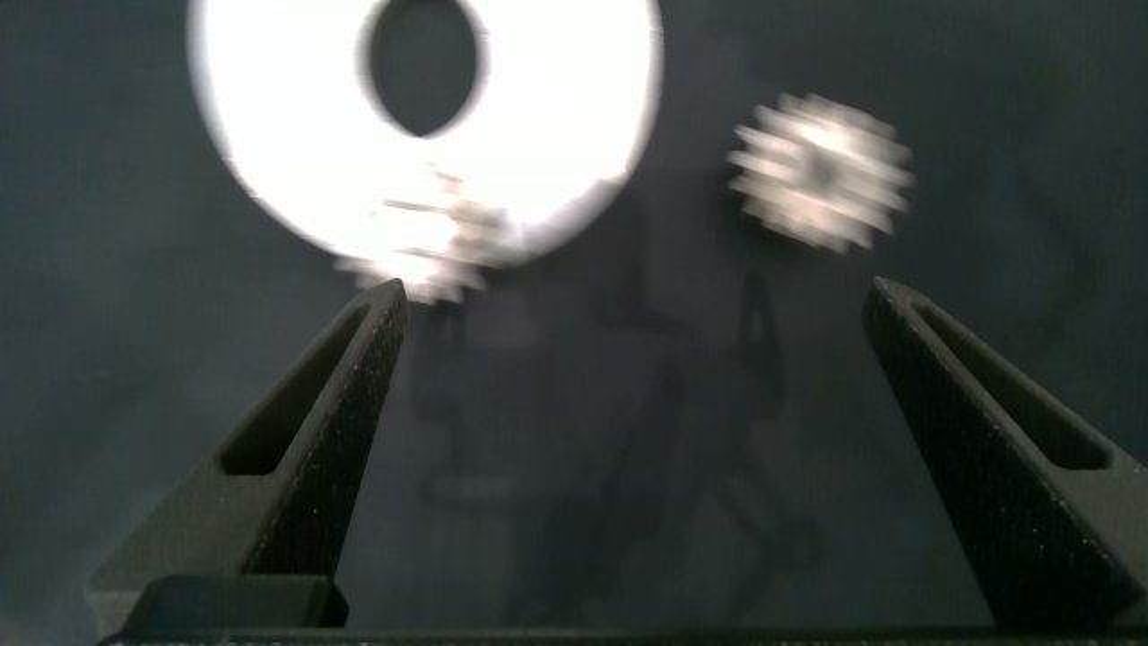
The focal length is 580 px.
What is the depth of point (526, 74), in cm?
18.9
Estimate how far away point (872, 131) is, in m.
0.20
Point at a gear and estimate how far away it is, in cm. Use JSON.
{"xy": [818, 180], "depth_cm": 17.7}
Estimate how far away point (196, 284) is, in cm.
20.9
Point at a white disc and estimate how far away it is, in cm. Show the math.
Position in the image: (544, 137)
Opposite edges: (212, 132), (648, 132)
Size in the image = 648 - 212 = 436 px
Actual size ≈ 15.0 cm
Distance = focal length × actual size / size in the image = 580 × 15.0 / 436 = 20.0 cm
